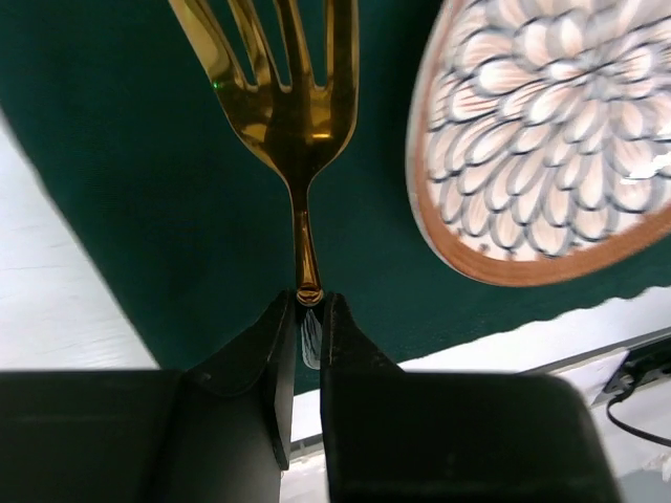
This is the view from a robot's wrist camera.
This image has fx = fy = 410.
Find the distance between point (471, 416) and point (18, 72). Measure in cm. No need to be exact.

16 cm

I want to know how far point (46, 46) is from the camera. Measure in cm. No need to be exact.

12 cm

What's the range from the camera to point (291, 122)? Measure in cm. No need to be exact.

13 cm

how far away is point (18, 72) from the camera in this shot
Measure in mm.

127 mm

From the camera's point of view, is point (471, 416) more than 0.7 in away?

yes

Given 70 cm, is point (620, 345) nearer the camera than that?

yes

